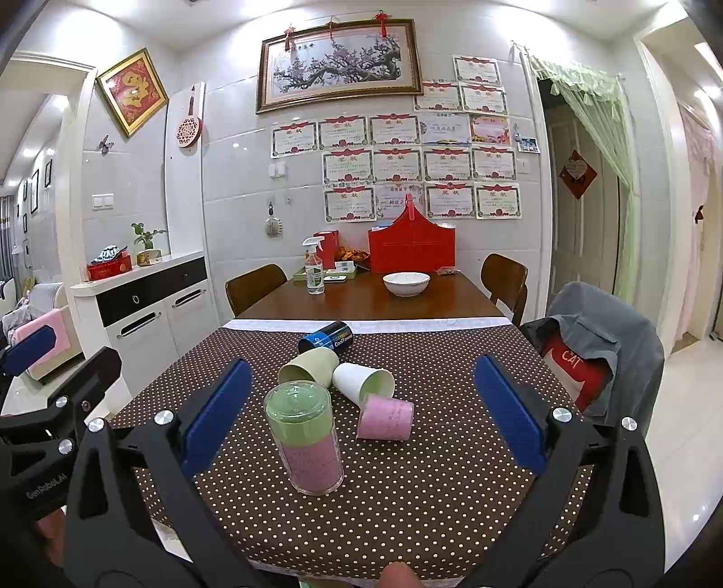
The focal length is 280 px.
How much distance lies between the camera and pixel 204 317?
1.59 metres

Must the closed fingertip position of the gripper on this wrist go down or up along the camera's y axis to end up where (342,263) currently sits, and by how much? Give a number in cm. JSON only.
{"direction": "up", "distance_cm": 11.7}

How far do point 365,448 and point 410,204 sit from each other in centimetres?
110.0

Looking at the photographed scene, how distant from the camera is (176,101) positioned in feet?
4.49

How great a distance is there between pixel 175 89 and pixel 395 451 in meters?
2.44

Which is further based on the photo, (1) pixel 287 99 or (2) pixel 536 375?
(1) pixel 287 99

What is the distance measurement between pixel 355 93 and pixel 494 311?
1.32m

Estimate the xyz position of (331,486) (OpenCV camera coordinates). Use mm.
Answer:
(-37, 240, 258)

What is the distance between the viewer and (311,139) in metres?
1.41

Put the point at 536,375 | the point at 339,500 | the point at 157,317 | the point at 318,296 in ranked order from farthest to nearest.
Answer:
the point at 157,317
the point at 318,296
the point at 536,375
the point at 339,500

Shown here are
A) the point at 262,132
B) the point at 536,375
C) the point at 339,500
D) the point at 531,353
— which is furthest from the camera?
the point at 262,132

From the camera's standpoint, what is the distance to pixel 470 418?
36.7 cm

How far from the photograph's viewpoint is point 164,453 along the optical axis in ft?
0.16

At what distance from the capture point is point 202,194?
1.55 meters

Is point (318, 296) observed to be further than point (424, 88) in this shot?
No

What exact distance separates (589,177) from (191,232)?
119.45 inches

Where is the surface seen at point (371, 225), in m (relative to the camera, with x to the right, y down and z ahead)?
(0.045, -0.295, 1.497)

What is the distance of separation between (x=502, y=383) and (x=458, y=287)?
39.68 inches

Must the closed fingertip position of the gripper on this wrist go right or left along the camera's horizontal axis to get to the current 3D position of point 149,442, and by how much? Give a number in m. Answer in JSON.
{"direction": "left", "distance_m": 0.061}

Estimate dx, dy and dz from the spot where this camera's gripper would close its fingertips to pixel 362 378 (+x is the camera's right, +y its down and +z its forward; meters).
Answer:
(-0.002, 0.110, 0.267)

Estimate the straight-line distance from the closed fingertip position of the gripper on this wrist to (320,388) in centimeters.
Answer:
16.3

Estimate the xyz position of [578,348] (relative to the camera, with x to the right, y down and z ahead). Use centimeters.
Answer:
(59.7, 19.2, 58.8)

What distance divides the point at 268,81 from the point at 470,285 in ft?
5.33

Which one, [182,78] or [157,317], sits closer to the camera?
[157,317]

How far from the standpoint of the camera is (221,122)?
4.671 ft

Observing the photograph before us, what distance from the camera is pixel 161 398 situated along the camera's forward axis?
406 millimetres

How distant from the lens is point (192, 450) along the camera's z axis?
6.1 cm
